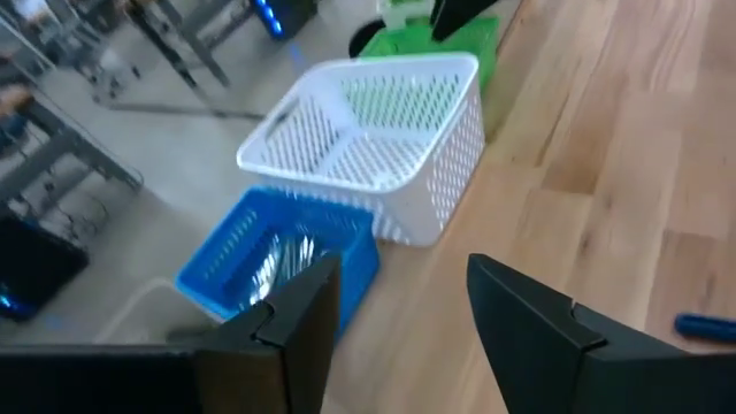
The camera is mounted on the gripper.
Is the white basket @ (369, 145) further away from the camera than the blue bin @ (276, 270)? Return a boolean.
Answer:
true
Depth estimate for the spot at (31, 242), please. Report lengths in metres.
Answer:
approximately 2.081 m
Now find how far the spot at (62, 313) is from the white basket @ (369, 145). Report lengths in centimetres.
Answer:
approximately 250.0 cm
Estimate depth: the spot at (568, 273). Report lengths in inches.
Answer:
approximately 9.7 in
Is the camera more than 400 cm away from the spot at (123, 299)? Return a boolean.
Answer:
false
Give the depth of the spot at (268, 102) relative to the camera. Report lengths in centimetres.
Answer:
approximately 275.1 cm
